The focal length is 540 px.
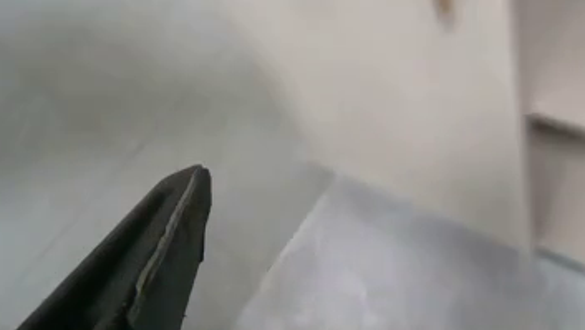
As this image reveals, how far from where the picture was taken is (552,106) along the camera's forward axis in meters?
0.507

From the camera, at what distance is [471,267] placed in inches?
33.55

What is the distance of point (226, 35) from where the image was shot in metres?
0.732

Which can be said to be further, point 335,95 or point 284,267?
point 284,267

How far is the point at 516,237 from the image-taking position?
0.595m

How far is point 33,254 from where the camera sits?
0.669 metres

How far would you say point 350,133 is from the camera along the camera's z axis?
657 mm

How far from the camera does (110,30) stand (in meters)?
0.637

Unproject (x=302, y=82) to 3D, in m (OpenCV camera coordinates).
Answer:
(0.015, -0.093, 0.631)

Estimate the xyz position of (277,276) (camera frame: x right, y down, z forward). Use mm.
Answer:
(-23, 208, 1025)

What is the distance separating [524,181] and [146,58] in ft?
1.474

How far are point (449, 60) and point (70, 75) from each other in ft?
1.332

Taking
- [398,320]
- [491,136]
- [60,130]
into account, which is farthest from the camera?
[398,320]

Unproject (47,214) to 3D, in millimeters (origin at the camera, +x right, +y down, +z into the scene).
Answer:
(-269, 58, 662)

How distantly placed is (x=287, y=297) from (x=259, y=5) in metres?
0.591

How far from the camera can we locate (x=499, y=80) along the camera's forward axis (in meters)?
0.409

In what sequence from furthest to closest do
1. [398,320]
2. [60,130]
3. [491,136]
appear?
[398,320], [60,130], [491,136]

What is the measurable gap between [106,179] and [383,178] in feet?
1.103

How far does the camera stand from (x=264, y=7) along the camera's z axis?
0.556 meters

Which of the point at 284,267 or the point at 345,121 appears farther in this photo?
the point at 284,267

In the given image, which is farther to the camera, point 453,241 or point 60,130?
point 453,241

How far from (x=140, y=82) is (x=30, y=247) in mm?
224

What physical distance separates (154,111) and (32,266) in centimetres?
22.5
